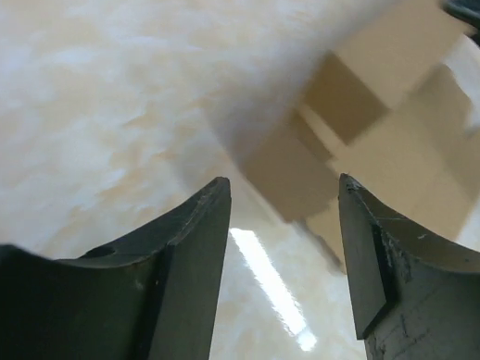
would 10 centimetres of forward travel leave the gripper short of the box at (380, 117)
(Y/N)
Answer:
N
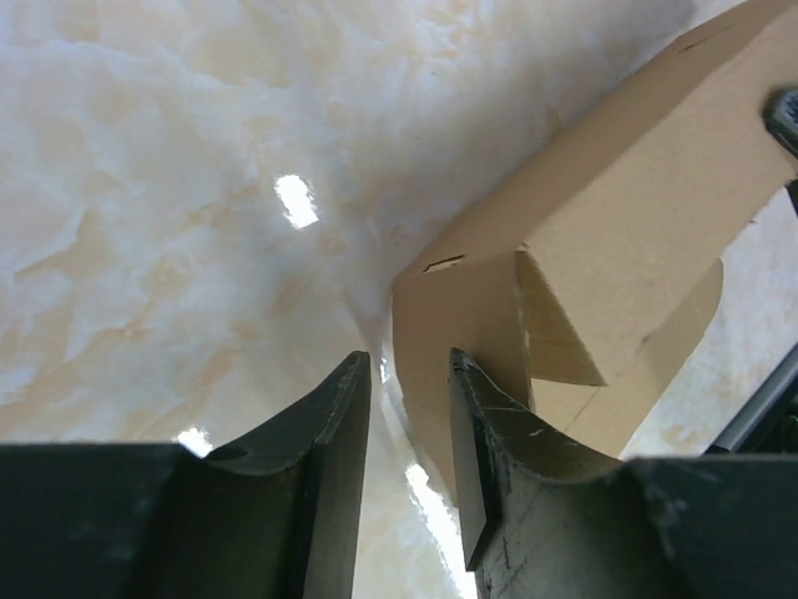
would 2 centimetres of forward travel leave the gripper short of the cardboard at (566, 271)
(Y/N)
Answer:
N
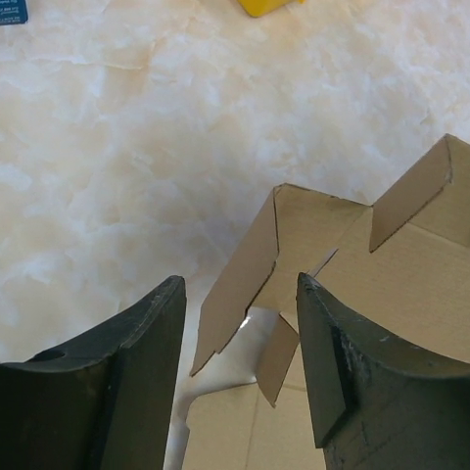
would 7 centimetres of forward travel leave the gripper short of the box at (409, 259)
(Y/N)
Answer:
N
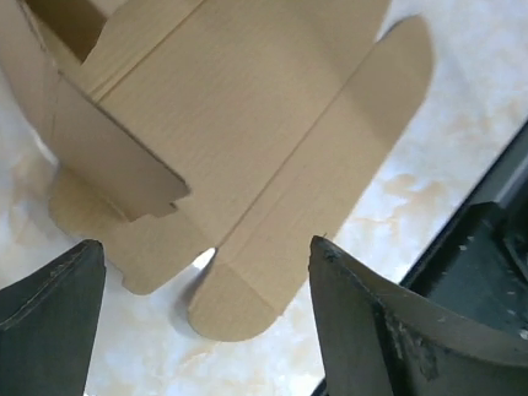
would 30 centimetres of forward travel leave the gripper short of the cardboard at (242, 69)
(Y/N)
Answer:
N
